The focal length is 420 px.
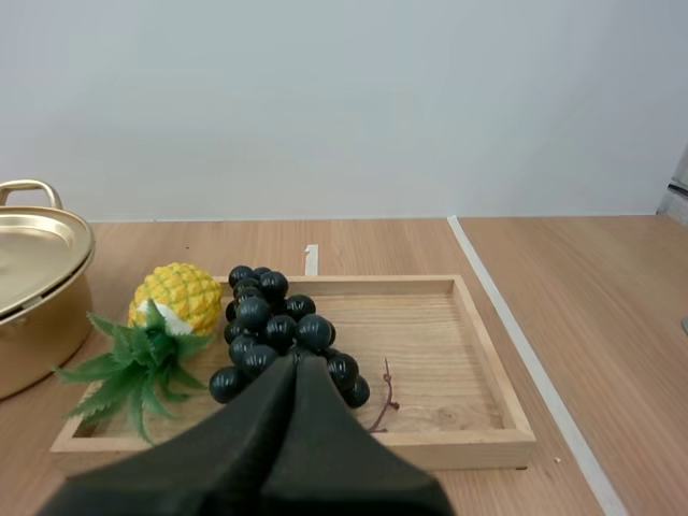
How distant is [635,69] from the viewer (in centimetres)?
41.2

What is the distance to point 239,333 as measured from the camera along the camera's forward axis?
0.261 metres

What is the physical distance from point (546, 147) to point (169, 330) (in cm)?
41.8

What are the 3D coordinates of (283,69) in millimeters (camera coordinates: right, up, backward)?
(-61, 185, -398)

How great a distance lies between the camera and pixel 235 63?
1.293 ft

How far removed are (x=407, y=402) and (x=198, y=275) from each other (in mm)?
165

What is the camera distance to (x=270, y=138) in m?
0.435

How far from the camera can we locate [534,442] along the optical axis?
223 millimetres

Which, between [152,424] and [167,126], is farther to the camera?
[167,126]

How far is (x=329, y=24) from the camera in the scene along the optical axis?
0.378 metres

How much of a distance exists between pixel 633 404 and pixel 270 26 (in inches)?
16.43

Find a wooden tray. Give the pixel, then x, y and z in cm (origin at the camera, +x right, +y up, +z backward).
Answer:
[457, 376], at (7.5, -7.7, -28.0)

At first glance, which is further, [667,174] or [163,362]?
[667,174]

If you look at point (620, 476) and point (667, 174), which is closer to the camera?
point (620, 476)

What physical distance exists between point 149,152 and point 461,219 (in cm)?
35.3

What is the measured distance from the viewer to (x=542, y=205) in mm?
492

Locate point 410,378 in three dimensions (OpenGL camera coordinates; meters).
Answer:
(0.043, -0.078, -0.279)

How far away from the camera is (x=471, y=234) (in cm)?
45.9

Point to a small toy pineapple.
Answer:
(162, 324)
